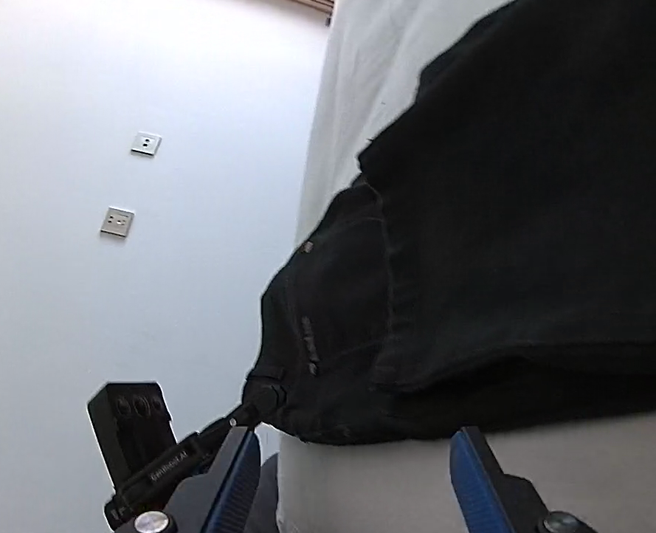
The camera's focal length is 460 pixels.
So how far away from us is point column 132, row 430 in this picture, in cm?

28.2 cm

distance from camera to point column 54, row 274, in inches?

43.9 in

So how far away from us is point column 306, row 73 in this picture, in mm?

1869 mm

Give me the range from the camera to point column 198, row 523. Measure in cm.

7.2 cm

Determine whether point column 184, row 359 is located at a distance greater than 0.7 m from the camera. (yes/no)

Yes

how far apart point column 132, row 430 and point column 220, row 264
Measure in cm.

106.8 cm

